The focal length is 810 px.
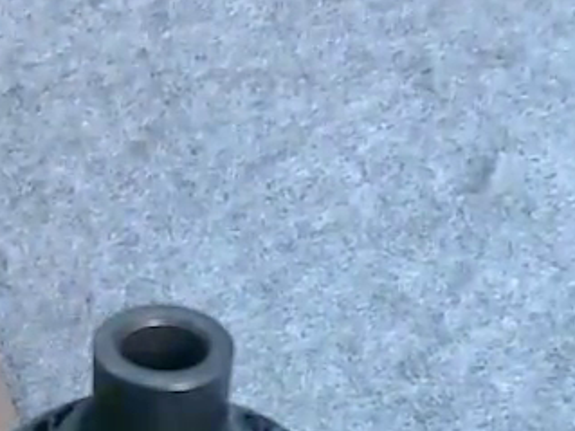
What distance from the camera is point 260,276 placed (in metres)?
0.24

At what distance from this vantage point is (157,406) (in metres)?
0.10

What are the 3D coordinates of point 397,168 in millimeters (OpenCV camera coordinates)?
(33, -14, 250)

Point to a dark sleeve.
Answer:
(161, 379)

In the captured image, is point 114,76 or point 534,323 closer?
point 534,323

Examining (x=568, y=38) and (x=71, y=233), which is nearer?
(x=71, y=233)

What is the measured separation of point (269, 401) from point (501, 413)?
2.39 inches

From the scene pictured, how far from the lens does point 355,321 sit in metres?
0.23

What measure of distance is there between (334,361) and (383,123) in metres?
0.08

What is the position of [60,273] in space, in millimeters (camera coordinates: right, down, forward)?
(-69, 17, 240)

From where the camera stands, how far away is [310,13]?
0.28 m

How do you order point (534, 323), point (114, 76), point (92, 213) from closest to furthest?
point (534, 323)
point (92, 213)
point (114, 76)

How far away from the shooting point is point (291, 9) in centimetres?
27.8

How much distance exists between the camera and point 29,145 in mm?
260

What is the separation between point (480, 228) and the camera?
240 millimetres

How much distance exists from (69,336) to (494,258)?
4.87 inches

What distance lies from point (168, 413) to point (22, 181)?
0.568 ft

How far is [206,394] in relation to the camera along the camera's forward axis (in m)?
0.10
